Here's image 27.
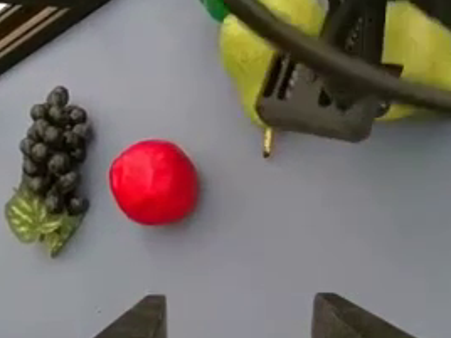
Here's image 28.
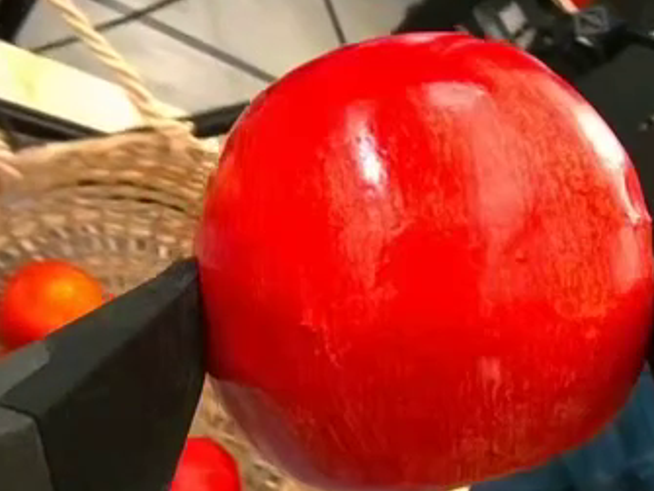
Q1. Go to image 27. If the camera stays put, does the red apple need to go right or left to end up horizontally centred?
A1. right

